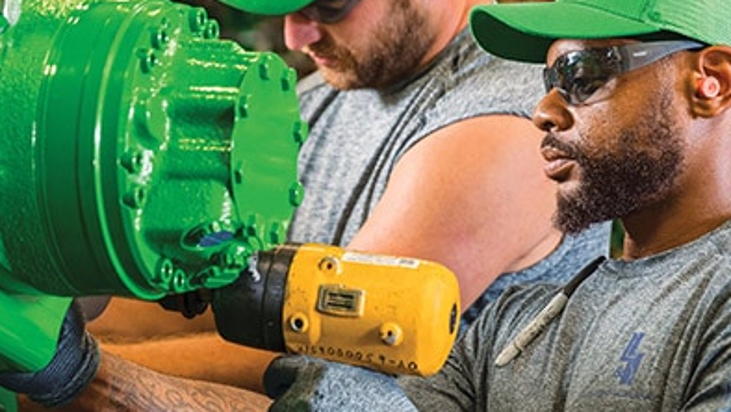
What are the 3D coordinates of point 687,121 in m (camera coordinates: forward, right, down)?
(2.17, 0.41, -0.11)

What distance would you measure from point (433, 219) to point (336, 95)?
549 mm

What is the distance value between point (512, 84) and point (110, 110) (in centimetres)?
123

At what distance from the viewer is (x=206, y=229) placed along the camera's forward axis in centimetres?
161

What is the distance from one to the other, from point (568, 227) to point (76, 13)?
0.89m

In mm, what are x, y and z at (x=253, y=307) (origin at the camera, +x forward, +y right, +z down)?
(1802, -121, 109)

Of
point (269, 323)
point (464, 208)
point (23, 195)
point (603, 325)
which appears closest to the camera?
point (23, 195)

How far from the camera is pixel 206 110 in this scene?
5.26 ft

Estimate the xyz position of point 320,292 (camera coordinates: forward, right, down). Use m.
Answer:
(1.79, -0.05, 0.09)

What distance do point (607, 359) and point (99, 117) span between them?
84 cm

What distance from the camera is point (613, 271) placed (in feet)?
7.32

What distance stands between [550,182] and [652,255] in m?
0.42

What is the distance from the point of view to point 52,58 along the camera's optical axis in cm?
153

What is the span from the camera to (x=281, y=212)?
1.73 metres

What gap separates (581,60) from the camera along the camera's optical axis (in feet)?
7.18

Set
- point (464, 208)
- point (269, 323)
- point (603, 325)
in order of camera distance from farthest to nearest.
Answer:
point (464, 208) > point (603, 325) > point (269, 323)

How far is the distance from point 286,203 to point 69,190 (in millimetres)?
297

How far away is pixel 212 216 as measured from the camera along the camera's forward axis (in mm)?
1618

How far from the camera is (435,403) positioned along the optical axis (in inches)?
92.0

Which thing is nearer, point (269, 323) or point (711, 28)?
point (269, 323)

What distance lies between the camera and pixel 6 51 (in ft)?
5.07

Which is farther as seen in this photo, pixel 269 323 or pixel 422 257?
pixel 422 257

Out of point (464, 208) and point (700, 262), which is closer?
point (700, 262)
